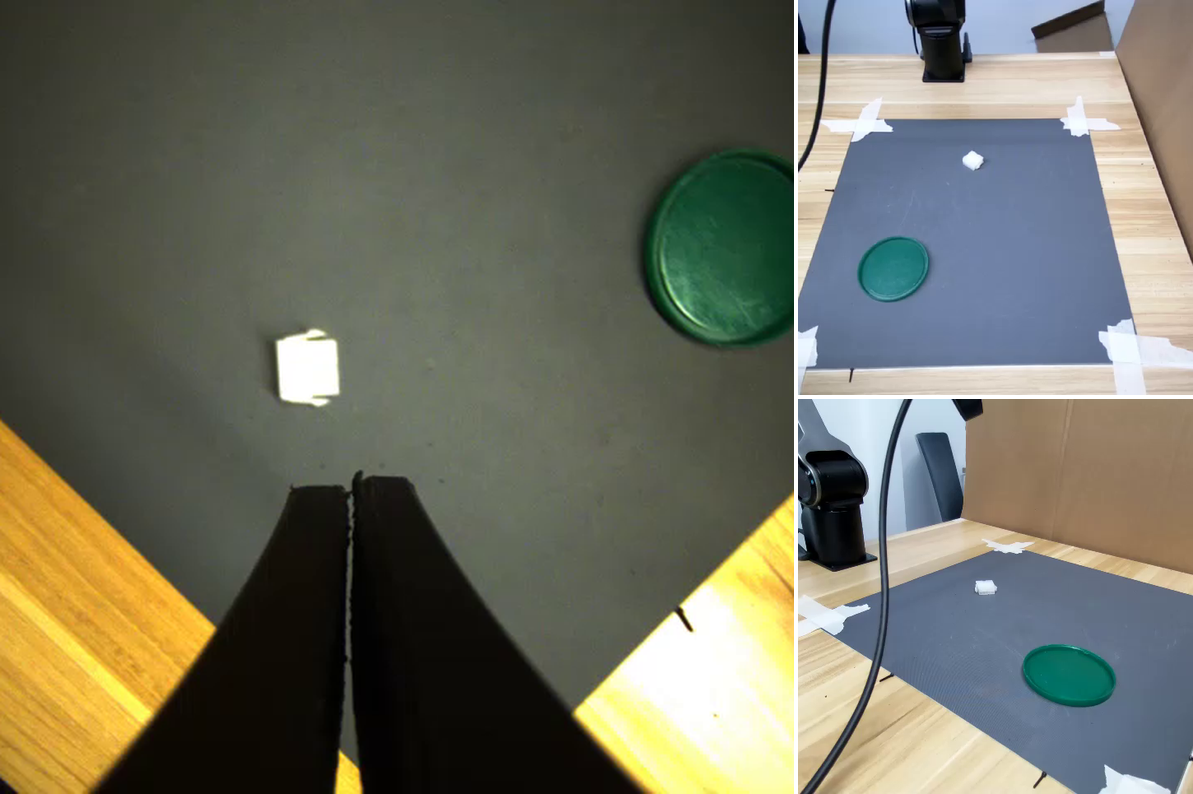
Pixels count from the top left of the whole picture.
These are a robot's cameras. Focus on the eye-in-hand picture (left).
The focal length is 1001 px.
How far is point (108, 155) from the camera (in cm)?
34.7
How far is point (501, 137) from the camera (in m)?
0.376
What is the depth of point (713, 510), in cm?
40.0
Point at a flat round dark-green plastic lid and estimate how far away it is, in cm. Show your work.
Pixel: (738, 248)
Edge pixels: (738, 149), (738, 345)
Apparent size = 345 - 149 = 196 px
True size ≈ 7.3 cm
Depth = focal length * true size / apparent size = 1001 * 7.3 / 196 = 37.3 cm
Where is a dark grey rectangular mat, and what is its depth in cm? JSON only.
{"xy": [437, 298], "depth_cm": 37.6}
